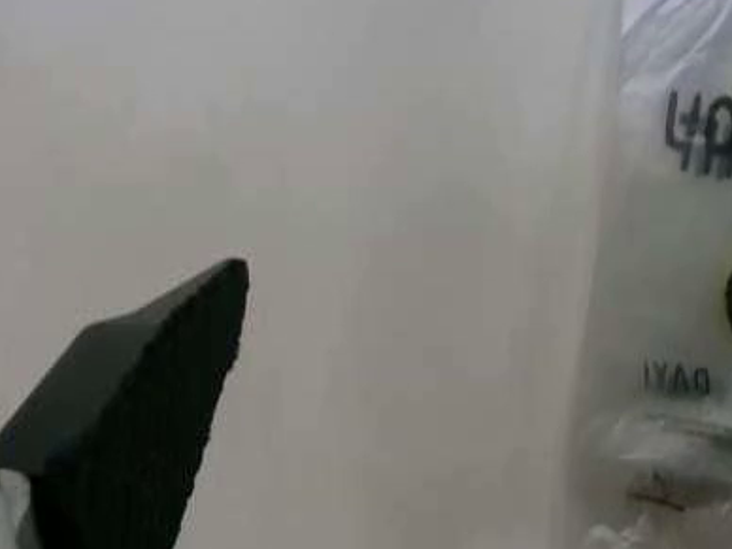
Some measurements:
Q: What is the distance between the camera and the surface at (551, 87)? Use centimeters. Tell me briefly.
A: Relative to the camera, the surface at (551, 87) sits at a depth of 44.1 centimeters.
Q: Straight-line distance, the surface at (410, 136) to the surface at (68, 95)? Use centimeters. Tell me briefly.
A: The distance from the surface at (410, 136) to the surface at (68, 95) is 26.6 centimeters.
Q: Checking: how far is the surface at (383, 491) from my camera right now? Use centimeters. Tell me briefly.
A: Measured from the camera, the surface at (383, 491) is 53.7 centimeters away.
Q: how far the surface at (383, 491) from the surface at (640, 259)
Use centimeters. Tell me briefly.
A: The estimated distance from the surface at (640, 259) to the surface at (383, 491) is 26.4 centimeters.
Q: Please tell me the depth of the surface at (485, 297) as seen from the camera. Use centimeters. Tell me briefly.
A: Relative to the camera, the surface at (485, 297) sits at a depth of 48.4 centimeters.
